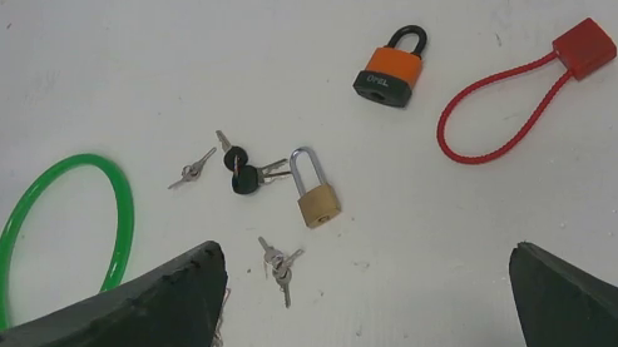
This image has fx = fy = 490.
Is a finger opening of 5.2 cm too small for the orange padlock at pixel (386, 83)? no
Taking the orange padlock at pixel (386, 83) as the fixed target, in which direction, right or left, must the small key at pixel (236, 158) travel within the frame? right
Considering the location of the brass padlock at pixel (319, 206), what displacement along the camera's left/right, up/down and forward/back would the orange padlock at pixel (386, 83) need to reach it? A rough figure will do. left 5 cm / down 10 cm / forward 1 cm
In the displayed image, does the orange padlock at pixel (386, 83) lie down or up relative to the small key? up
